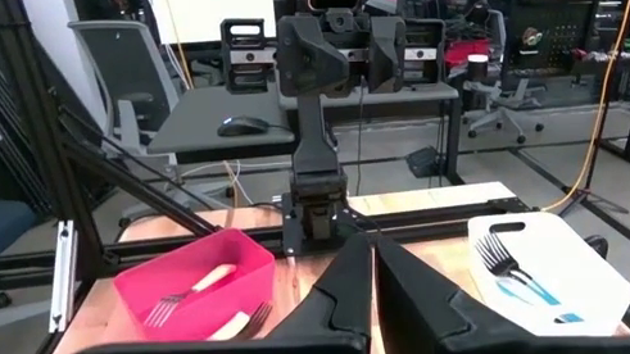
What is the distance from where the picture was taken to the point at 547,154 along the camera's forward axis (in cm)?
314.7

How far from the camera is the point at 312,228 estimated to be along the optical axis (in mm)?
687

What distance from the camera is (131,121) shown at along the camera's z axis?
2.157 metres

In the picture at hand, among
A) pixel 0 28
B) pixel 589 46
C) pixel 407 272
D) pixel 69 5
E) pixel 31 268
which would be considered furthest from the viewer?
pixel 69 5

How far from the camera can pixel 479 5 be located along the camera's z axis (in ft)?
9.404

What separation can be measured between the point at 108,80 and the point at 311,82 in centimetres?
215.1

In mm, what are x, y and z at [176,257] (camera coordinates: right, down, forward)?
(-197, 115, 606)

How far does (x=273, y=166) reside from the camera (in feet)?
10.414

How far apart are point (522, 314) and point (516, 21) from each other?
2015 mm

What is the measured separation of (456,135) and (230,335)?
2.535m

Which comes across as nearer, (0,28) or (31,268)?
(0,28)

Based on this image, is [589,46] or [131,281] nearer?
[131,281]

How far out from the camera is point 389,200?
2.741 feet

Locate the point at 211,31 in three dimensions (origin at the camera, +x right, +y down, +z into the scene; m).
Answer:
(-0.740, -1.043, 3.026)

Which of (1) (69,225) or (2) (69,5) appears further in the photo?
(2) (69,5)

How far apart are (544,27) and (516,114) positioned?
5.860 feet

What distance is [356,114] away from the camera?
104.0 centimetres

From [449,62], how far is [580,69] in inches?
28.60

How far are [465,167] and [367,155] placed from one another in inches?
29.43

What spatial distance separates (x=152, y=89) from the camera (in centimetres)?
208.9

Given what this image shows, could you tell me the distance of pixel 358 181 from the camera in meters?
2.785

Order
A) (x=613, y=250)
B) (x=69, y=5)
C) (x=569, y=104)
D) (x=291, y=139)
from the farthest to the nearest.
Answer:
(x=569, y=104)
(x=69, y=5)
(x=613, y=250)
(x=291, y=139)

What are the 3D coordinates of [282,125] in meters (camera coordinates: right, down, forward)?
(-0.081, -0.135, 1.092)
